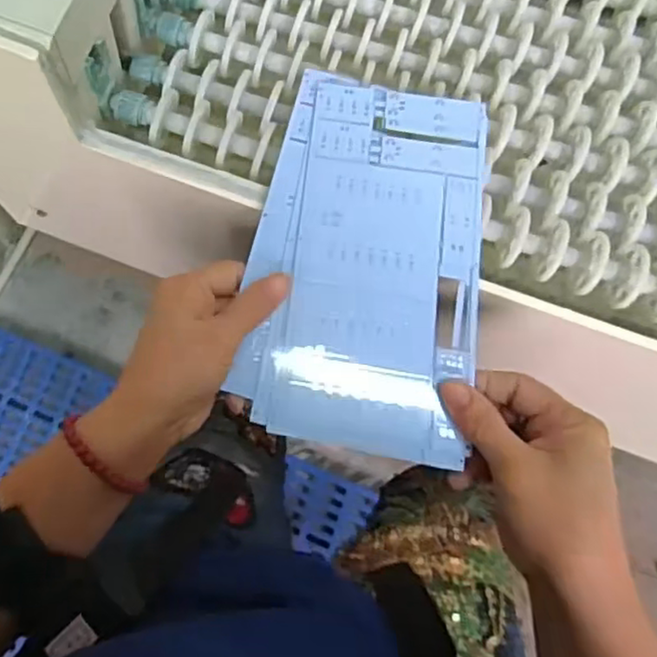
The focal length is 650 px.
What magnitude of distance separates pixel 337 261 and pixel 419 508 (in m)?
0.43

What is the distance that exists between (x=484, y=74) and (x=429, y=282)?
0.569ft

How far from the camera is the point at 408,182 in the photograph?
405mm

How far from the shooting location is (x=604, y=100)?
46.6 cm

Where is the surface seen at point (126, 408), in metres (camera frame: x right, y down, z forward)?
(-0.111, 0.041, 0.344)

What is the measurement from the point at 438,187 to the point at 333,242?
0.07 metres

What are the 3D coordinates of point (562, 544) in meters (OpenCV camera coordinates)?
(0.105, 0.097, 0.359)

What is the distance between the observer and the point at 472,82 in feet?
1.48

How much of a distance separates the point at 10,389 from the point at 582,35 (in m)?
1.13

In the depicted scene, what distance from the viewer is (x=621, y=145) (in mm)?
450

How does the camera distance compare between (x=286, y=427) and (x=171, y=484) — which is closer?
(x=286, y=427)

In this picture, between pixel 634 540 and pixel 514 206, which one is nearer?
pixel 514 206

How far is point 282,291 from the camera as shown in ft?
1.22

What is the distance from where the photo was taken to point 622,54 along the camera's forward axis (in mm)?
470

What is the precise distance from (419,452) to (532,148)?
0.21 m

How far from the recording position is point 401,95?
1.359 feet

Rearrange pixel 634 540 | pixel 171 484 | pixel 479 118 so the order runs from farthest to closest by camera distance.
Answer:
pixel 634 540, pixel 171 484, pixel 479 118

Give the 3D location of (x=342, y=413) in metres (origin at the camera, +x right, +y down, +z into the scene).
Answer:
(0.003, 0.043, 0.382)

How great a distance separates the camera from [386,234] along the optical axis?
398 millimetres

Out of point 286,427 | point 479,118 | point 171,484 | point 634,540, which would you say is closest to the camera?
point 286,427

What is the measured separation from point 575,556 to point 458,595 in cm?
28.8

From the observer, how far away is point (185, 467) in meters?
0.63
